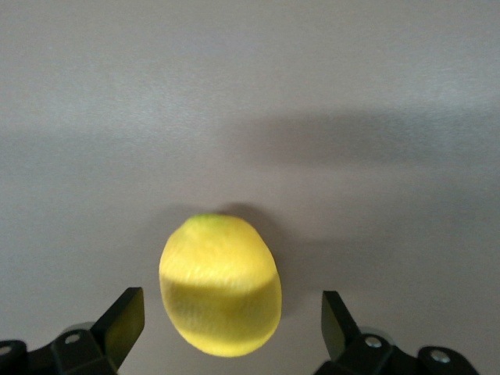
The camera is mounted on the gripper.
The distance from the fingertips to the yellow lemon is 2.8 cm.
